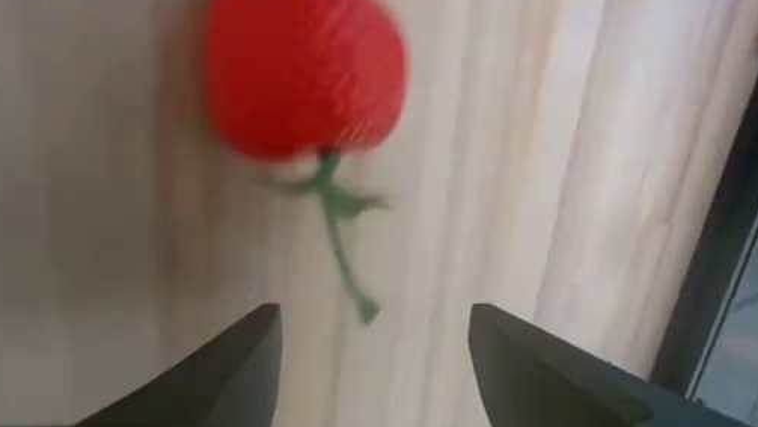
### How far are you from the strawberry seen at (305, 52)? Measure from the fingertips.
About 2.3 inches

